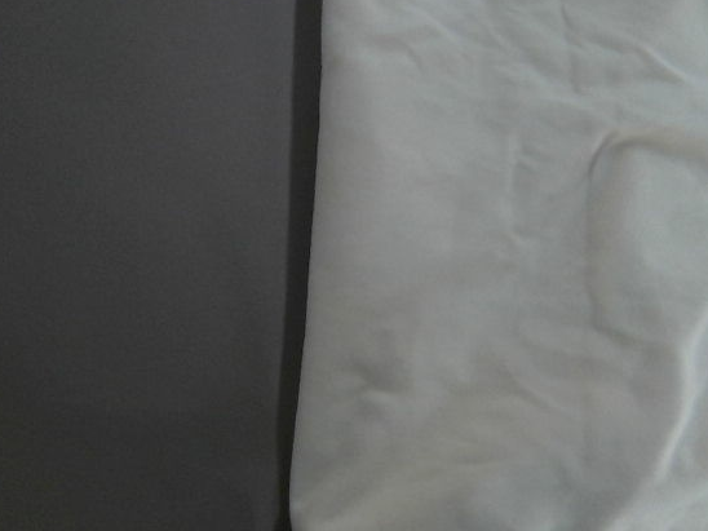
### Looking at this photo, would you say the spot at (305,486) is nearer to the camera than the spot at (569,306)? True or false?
True

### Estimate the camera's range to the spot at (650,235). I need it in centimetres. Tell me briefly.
Maybe 19.3 centimetres.

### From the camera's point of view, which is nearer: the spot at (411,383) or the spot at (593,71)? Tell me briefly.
The spot at (411,383).

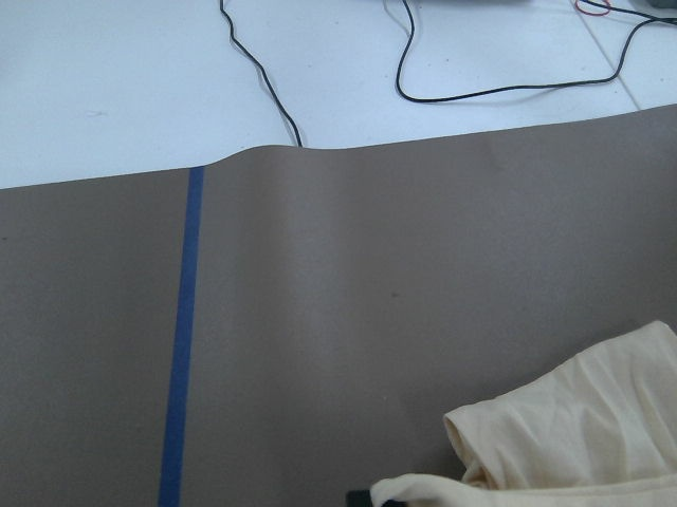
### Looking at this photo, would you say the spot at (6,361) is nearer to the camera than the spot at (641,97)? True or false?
True

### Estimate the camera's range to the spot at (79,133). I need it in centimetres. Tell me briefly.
Maybe 51.9 centimetres.

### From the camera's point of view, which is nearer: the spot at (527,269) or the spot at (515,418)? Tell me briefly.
The spot at (515,418).

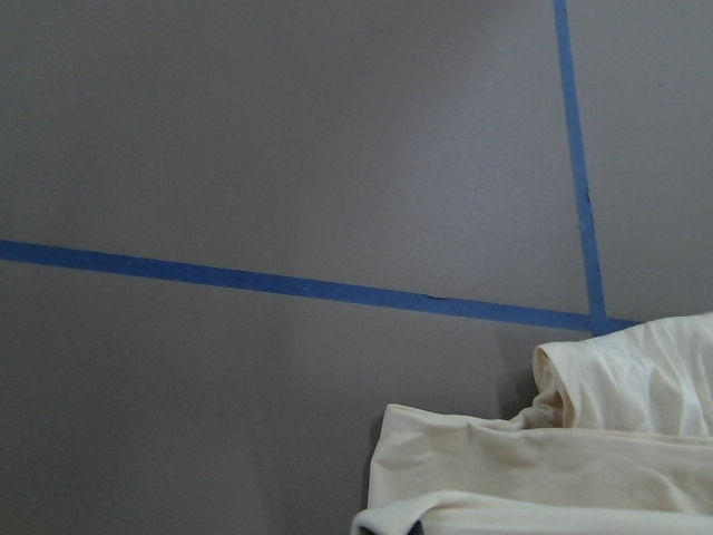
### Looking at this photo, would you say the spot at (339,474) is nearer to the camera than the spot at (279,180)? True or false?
True

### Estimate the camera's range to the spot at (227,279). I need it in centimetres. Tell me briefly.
Maybe 26.5 centimetres.

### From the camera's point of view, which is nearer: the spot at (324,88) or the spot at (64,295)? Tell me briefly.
The spot at (64,295).

